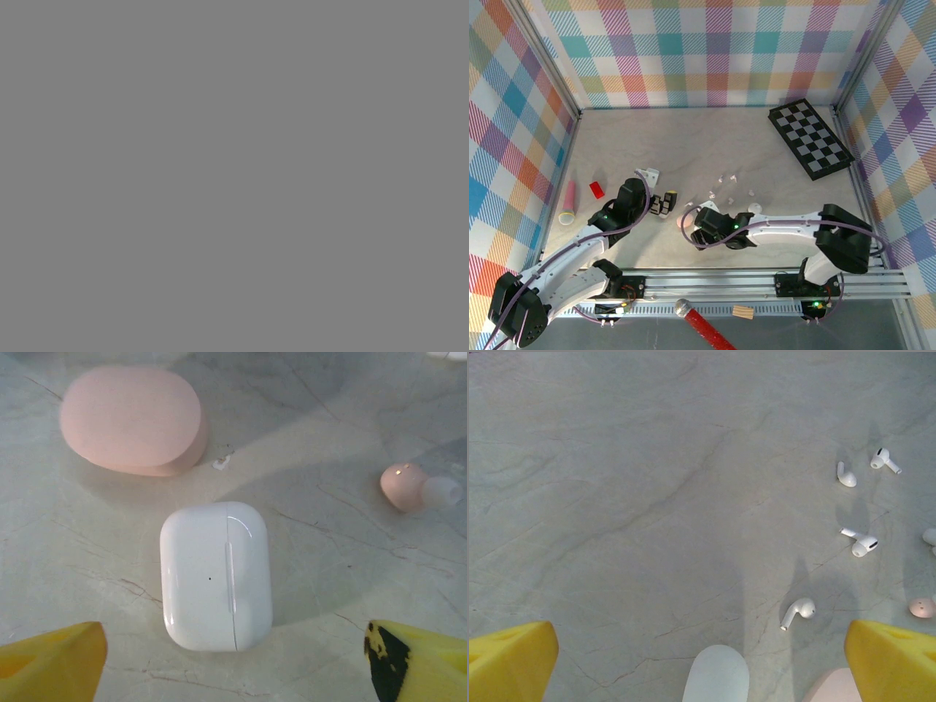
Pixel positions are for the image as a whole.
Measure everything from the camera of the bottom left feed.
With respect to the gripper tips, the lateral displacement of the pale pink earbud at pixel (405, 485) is 2.6 in right.
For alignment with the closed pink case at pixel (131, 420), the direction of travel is left.
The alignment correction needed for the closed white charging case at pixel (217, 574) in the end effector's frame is 0.3 in left and 0.4 in up.
